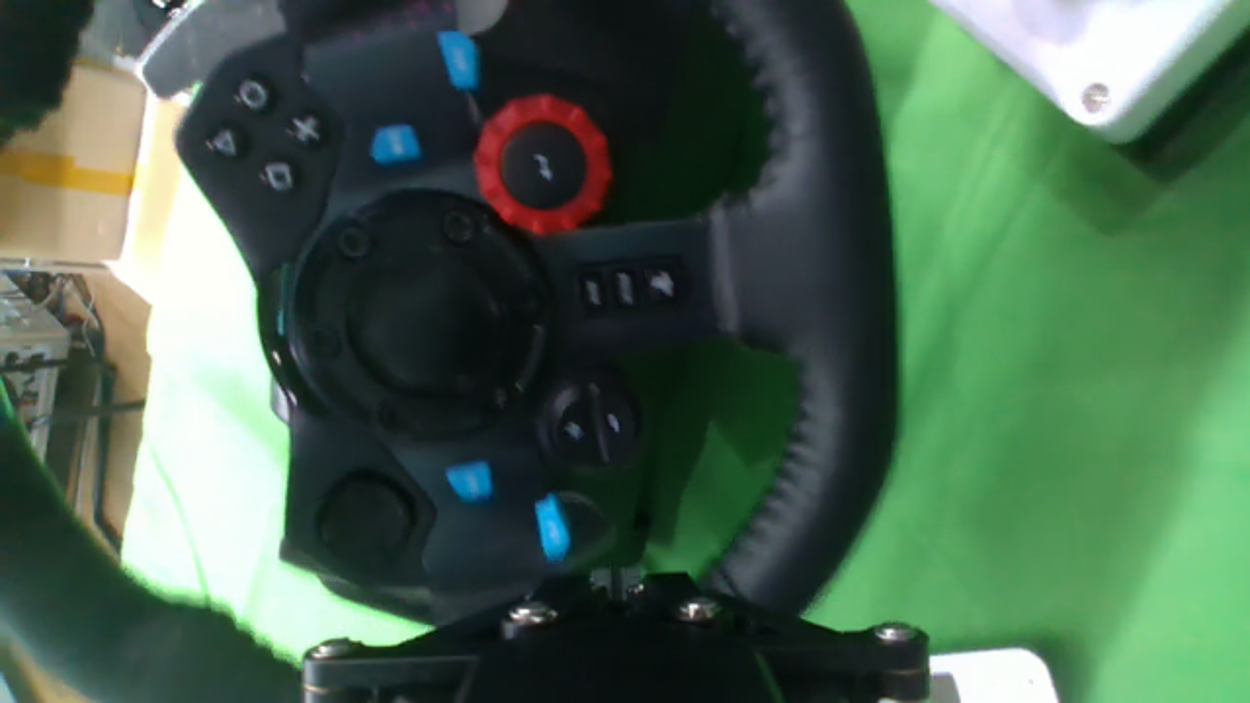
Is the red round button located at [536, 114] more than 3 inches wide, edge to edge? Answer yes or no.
No.
